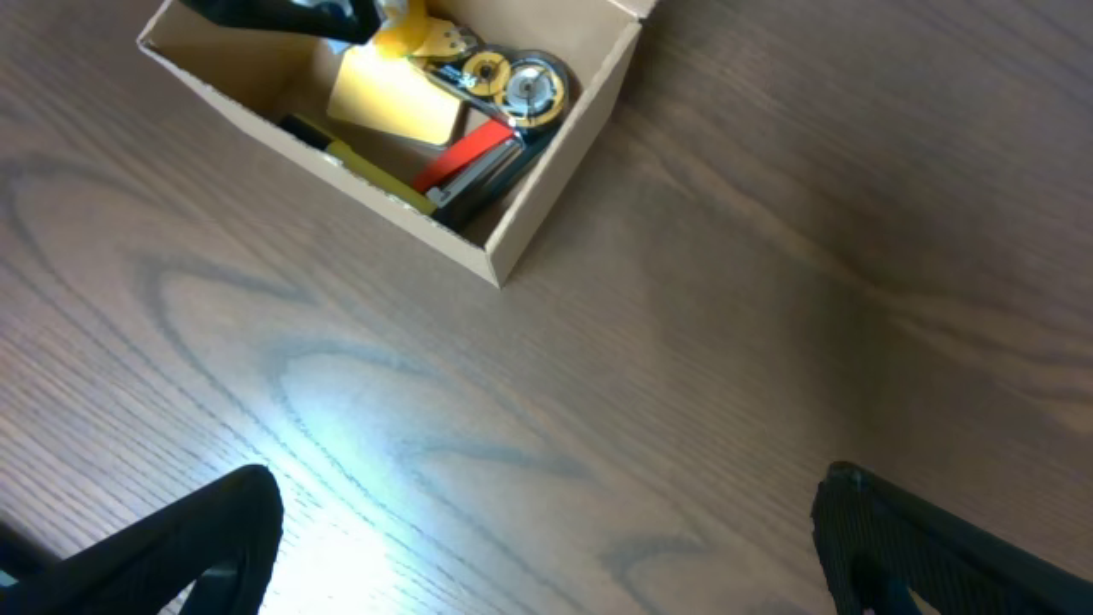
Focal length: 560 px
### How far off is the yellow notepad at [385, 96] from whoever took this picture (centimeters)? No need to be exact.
34

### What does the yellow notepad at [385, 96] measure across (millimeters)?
46

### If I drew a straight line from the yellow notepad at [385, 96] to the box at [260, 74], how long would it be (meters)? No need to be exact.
0.07

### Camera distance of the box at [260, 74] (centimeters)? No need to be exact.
32

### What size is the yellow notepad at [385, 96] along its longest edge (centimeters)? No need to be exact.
8

